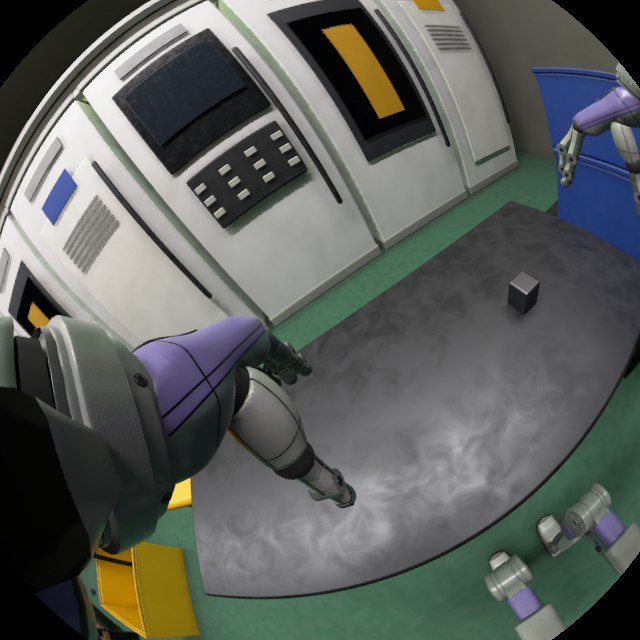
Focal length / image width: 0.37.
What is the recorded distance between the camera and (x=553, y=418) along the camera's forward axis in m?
0.212

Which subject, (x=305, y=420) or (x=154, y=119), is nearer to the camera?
(x=305, y=420)

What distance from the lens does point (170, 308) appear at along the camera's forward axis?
149.1cm

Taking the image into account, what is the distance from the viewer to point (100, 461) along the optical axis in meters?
0.017

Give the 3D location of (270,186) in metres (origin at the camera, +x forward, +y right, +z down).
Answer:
(1.269, -0.300, -0.810)

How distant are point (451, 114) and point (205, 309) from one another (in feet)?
8.317

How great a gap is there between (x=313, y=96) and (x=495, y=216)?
130.8cm

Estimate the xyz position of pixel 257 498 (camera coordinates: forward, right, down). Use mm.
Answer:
(378, -127, 363)

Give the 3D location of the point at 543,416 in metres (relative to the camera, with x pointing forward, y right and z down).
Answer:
(0.225, 0.338, 0.146)

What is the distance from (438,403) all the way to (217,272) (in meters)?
1.582

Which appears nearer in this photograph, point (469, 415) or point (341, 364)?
point (469, 415)

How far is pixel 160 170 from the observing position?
1.008 m

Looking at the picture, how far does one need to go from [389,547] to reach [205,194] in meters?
1.636

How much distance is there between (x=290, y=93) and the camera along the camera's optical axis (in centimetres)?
107.9

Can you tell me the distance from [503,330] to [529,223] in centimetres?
39.8

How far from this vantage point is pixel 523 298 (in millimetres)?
317

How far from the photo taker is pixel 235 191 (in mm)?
1221

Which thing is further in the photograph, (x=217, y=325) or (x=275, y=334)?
(x=275, y=334)

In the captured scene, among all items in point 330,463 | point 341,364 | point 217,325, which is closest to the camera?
point 217,325

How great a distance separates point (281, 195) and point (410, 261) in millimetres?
986

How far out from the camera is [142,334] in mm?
1510

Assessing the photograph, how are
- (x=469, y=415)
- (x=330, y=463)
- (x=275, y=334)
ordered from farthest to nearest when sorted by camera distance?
(x=275, y=334), (x=330, y=463), (x=469, y=415)

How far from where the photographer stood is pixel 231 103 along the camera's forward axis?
0.905m
